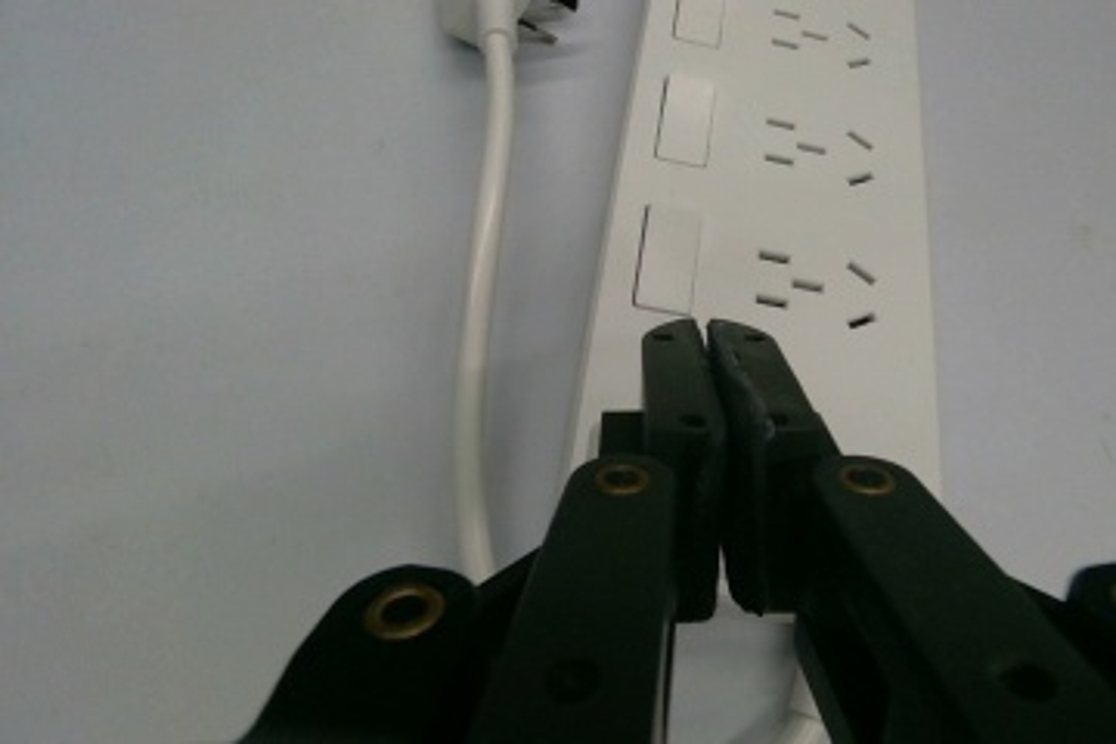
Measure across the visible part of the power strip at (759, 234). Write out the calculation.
Actual span ≈ 8.5 cm
Opposite edges: (608, 227), (924, 243)
Span in the image = √((924 - 608)² + (243 - 227)²) = 316 px
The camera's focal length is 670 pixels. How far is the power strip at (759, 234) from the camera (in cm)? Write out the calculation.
Distance from the camera = focal length · actual span / span in the image = 670 · 8.5 / 316 = 18.0 cm
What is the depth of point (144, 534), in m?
0.14
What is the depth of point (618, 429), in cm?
9.0
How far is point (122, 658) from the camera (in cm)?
13.5
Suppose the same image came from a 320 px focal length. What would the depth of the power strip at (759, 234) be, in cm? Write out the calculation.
Distance from the camera = focal length · actual span / span in the image = 320 · 8.5 / 316 = 8.6 cm
